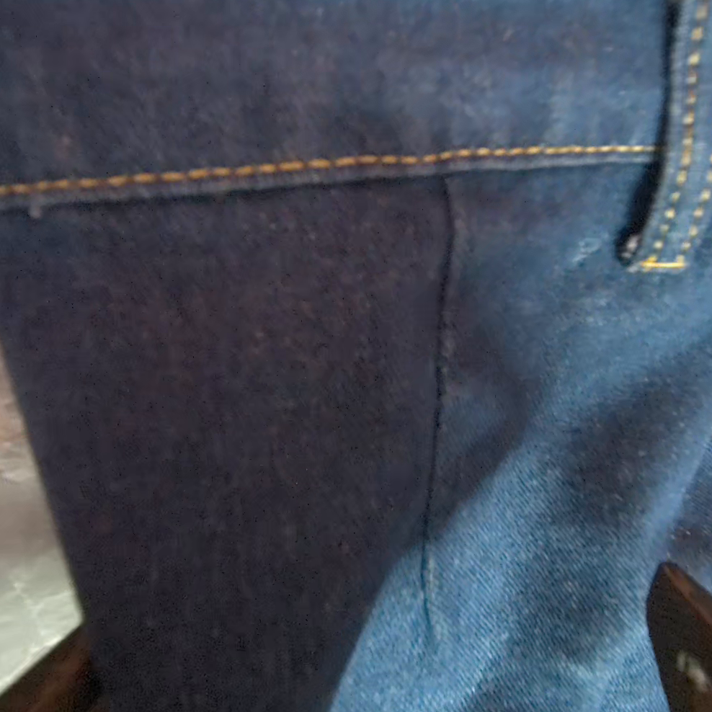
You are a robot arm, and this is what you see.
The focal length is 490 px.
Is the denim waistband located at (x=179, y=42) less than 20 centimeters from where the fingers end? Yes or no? yes
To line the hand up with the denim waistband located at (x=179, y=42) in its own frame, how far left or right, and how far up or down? 4.1 centimeters left / 9.0 centimeters up
